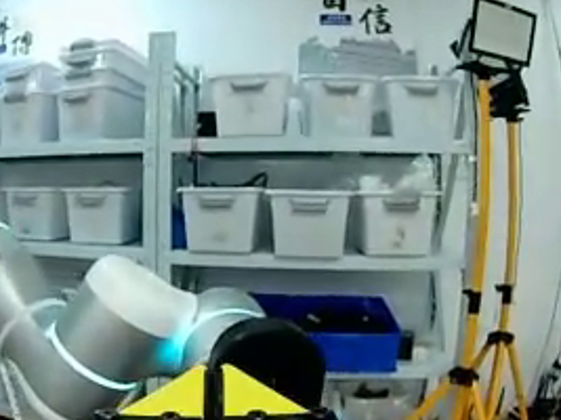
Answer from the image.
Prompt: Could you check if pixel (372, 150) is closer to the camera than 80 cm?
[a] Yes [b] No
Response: b

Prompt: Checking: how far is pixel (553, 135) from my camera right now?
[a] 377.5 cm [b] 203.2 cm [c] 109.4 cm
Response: b

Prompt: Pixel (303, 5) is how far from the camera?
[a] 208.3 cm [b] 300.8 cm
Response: a

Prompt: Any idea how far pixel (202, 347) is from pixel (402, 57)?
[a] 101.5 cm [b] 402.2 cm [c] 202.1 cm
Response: c

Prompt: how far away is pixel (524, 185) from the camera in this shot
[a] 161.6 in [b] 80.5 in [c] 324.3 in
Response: b

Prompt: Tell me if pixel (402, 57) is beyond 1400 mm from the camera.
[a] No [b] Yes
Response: b

